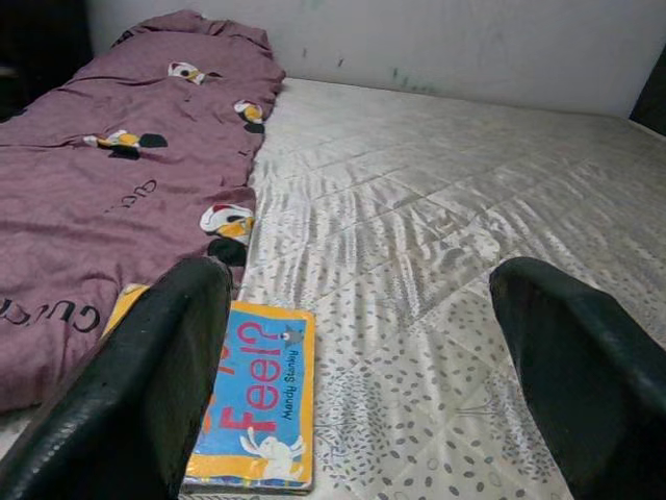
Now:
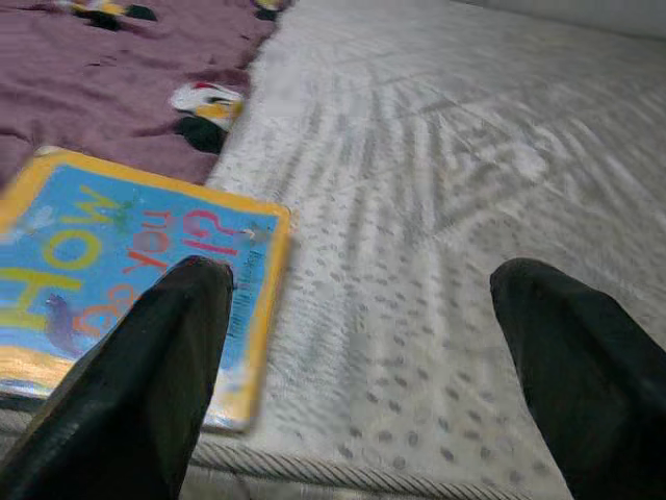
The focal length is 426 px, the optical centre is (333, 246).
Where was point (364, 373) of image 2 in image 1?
[387, 436]
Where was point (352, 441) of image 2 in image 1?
[386, 488]
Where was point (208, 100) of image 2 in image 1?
[228, 220]
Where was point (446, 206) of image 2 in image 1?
[427, 292]
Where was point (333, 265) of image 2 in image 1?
[349, 352]
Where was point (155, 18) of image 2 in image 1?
[166, 143]
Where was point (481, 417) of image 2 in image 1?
[474, 460]
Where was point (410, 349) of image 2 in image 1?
[416, 414]
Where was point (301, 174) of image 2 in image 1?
[311, 277]
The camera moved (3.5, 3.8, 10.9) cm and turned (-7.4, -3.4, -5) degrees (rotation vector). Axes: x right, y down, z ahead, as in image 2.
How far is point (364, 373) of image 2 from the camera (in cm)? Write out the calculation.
Match in image 1: (387, 436)
Lens distortion: small
With the camera's turn undone = (387, 436) rotated by (7.4, 3.4, 5) degrees = (396, 379)
Disparity in x = 396 - 364 = 32 px
Pixels from centre = 396 - 333 = 63 px
Depth = (focal length · move right - pixels from centre · move ahead) / disparity = (426 · 3.5 - 63 · 10.9) / 32 = (1491 - 686.7) / 32 = 804.3 / 32 = 25.1 cm
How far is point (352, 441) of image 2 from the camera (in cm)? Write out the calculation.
Match in image 1: (386, 488)
Lens distortion: small
With the camera's turn undone = (386, 488) rotated by (7.4, 3.4, 5) degrees = (390, 426)
Disparity in x = 390 - 352 = 38 px
Pixels from centre = 390 - 333 = 57 px
Depth = (focal length · move right - pixels from centre · move ahead) / disparity = (426 · 3.5 - 57 · 10.9) / 38 = (1491 - 621.3) / 38 = 869.7 / 38 = 22.9 cm
